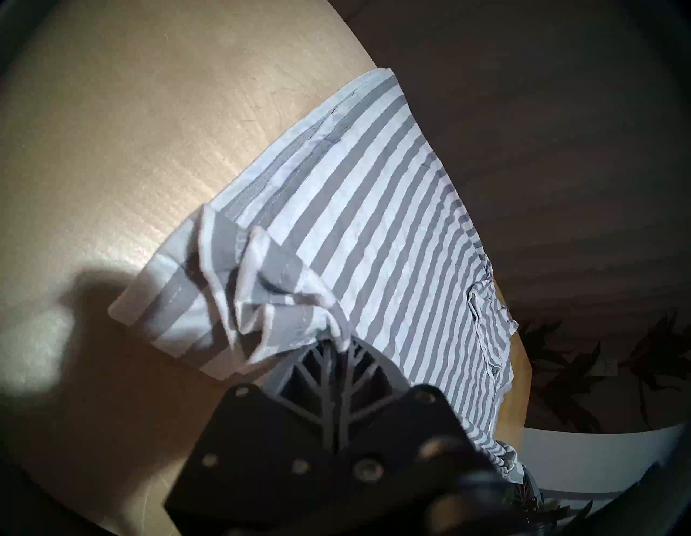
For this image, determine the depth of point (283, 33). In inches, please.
8.8 inches.
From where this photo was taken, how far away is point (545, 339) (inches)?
46.6 inches.
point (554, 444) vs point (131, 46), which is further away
Point (554, 444).
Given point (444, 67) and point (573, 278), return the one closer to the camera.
Point (444, 67).
